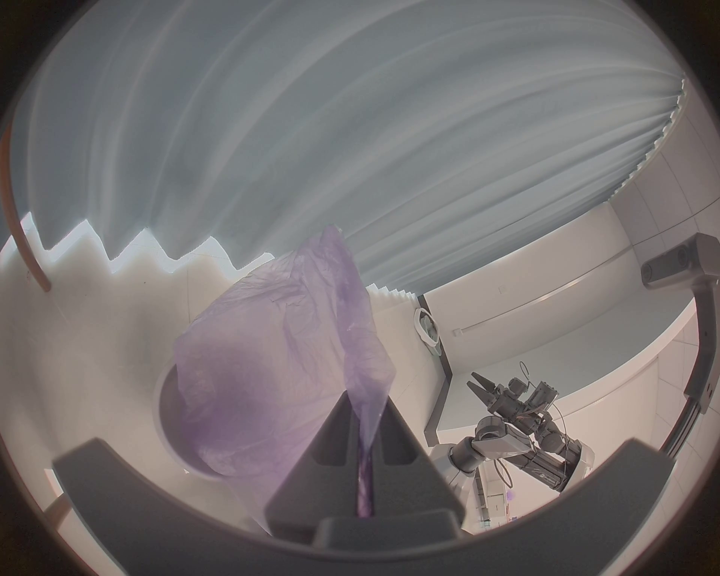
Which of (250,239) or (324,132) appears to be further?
(250,239)

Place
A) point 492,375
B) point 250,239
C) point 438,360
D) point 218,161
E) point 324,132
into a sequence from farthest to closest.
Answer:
point 438,360 > point 492,375 > point 250,239 > point 324,132 > point 218,161

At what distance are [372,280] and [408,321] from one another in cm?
70.7

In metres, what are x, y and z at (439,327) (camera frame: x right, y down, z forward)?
(0.872, 0.424, 2.054)

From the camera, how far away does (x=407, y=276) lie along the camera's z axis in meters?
1.313

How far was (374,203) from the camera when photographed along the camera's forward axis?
1.696ft

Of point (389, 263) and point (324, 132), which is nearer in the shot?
point (324, 132)

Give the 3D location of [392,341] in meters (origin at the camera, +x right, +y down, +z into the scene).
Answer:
(0.205, 0.352, 1.265)

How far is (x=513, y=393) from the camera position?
13.51 inches

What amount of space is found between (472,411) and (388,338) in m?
0.826

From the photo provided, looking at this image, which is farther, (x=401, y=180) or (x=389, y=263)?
(x=389, y=263)

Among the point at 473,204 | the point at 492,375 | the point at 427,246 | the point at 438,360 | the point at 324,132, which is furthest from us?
the point at 438,360

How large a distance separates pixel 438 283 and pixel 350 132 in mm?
1806

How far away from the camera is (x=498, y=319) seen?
175.7 cm

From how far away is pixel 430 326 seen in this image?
1.972 m

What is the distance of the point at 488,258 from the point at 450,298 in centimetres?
62.7

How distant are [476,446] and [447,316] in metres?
1.810

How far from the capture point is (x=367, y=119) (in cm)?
28.5

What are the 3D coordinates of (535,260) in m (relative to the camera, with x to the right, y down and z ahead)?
(1.773, -0.289, 1.548)

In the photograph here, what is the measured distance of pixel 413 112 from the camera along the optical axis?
26.2 centimetres

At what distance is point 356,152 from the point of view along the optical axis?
0.314 metres

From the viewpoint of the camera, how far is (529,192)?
635 millimetres

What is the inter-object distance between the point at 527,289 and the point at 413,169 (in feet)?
6.467
